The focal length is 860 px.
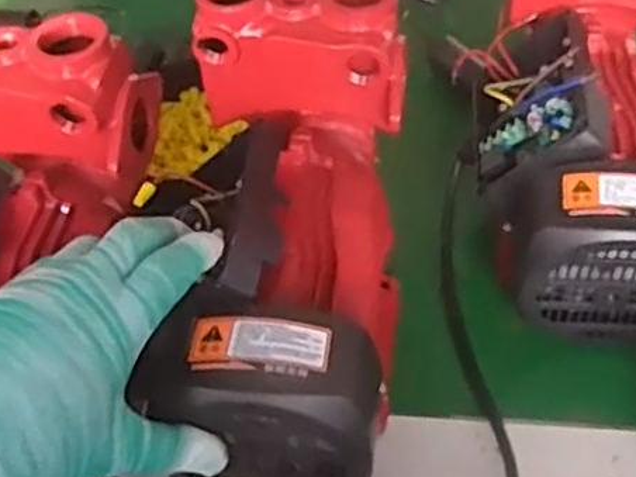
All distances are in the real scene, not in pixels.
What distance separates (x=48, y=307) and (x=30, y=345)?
0.019 meters

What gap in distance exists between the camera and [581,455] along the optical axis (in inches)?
19.84

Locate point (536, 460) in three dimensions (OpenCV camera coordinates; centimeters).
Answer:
(12.8, 12.9, 50.7)

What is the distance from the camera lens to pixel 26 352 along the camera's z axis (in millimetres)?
373

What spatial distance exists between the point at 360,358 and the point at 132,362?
110mm

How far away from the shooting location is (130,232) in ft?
1.375

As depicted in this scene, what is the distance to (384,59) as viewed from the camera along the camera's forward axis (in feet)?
1.561

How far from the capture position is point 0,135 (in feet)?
1.677

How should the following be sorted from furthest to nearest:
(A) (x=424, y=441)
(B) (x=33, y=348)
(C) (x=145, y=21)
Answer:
(C) (x=145, y=21) > (A) (x=424, y=441) > (B) (x=33, y=348)

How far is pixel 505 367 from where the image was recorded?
1.950ft

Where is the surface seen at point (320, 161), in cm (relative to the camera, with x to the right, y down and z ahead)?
(0.2, -4.7, 52.2)

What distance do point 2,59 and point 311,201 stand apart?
0.185 m

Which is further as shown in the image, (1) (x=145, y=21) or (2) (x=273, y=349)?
(1) (x=145, y=21)

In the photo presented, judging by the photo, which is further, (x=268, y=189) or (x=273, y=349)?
(x=268, y=189)

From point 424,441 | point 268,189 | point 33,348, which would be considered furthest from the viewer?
point 424,441

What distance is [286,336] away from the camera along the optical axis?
0.425 meters

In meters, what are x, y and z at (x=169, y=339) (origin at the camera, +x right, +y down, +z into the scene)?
(-0.071, 0.048, 0.422)

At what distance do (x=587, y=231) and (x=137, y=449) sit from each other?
0.264 m

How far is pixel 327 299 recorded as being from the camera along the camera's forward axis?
454 mm

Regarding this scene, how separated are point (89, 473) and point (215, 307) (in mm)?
94

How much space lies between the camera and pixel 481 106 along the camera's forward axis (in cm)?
58.6

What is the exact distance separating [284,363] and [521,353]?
23.1cm

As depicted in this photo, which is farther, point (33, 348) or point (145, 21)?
point (145, 21)
